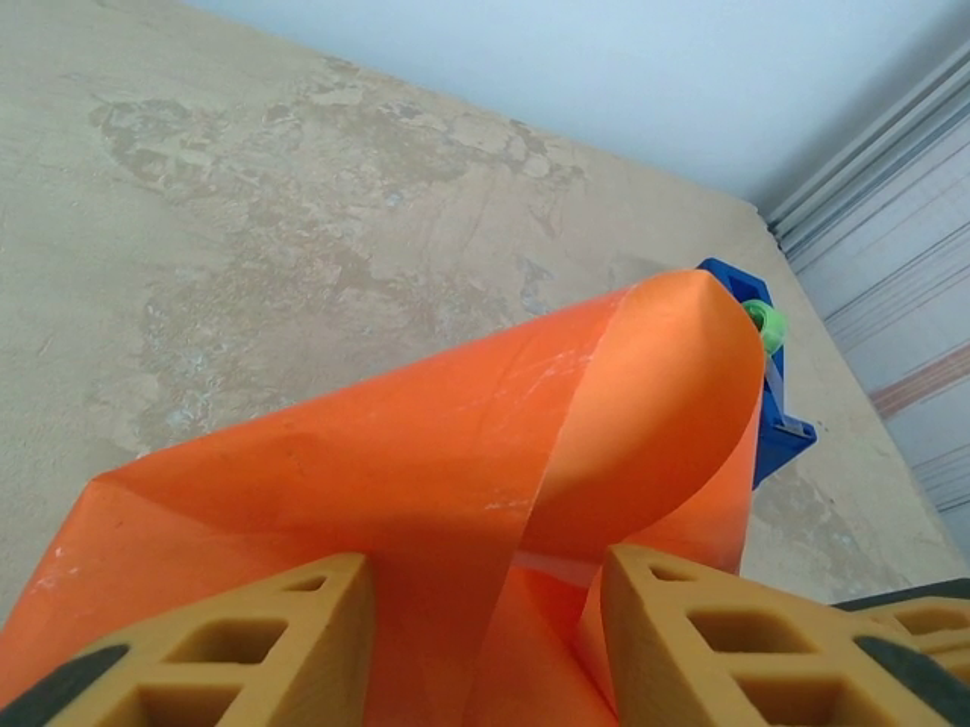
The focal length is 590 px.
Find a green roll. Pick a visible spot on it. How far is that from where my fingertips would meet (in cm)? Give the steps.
Where the fingertips would meet: pixel (484, 575), depth ≈ 9.4 cm
Green roll: pixel (773, 324), depth ≈ 39.9 cm
Ahead = object depth - fingertip depth = 39.9 - 9.4 = 30.5 cm
Right of the fingertips ≈ 19.9 cm
Down from the fingertips ≈ -5.8 cm
Distance = √(ahead² + right² + down²) = √(30.5² + 19.9² + (-5.8)²) = 36.9 cm
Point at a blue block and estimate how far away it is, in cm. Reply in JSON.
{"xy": [785, 435], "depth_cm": 35.6}
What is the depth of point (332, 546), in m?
0.09
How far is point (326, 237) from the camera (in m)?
0.36
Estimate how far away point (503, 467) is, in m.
0.08
